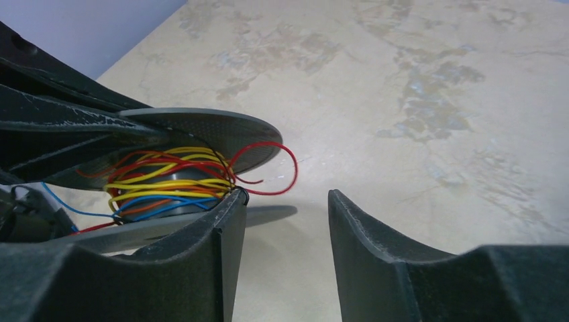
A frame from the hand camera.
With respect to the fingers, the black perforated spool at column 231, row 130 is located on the left.
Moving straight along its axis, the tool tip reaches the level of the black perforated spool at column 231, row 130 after 6.9 cm.
